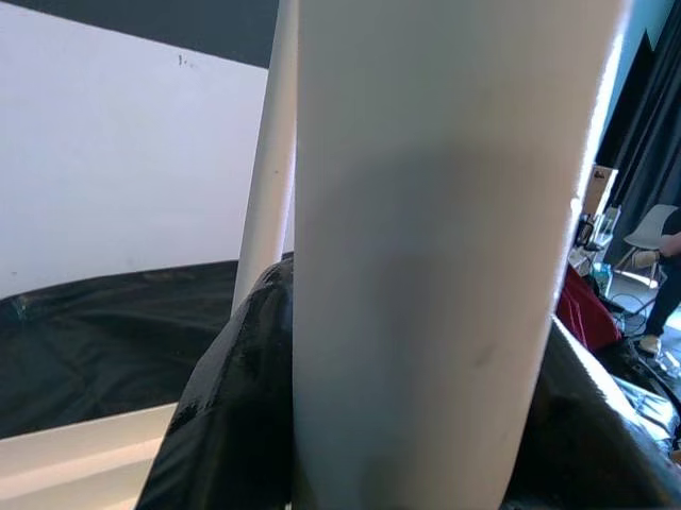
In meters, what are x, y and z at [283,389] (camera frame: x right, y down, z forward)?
(-0.009, 0.019, 0.061)

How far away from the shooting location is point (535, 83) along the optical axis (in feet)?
0.16

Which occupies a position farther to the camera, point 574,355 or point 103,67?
point 103,67

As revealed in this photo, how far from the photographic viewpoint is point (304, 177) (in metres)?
0.06

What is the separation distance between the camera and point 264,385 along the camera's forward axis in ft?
0.20

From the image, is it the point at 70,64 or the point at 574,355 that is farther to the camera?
the point at 70,64

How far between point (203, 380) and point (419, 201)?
38 mm

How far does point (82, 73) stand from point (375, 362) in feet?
2.02

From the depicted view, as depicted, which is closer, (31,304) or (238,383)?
(238,383)

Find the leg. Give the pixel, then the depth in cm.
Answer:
(426, 267), 5.5 cm

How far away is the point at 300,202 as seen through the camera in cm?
6.1

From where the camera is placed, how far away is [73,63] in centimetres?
51.6

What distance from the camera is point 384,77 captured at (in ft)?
0.16

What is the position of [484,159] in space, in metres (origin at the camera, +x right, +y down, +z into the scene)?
(0.016, -0.011, 0.051)

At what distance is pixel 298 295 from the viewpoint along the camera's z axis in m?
0.06

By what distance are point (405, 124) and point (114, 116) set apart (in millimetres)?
619

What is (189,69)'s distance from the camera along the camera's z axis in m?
0.60

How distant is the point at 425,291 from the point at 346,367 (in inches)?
0.54

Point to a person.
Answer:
(669, 267)
